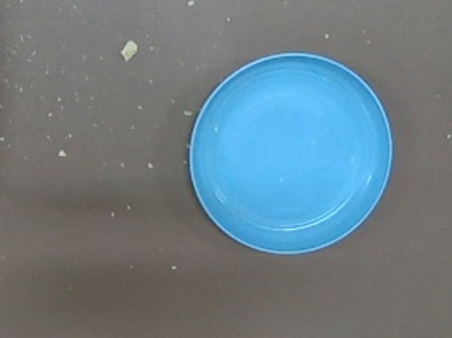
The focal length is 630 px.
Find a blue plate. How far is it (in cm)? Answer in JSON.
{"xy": [291, 147], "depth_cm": 62.4}
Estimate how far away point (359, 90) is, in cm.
60.4
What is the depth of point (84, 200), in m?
0.634
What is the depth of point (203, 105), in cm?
62.1
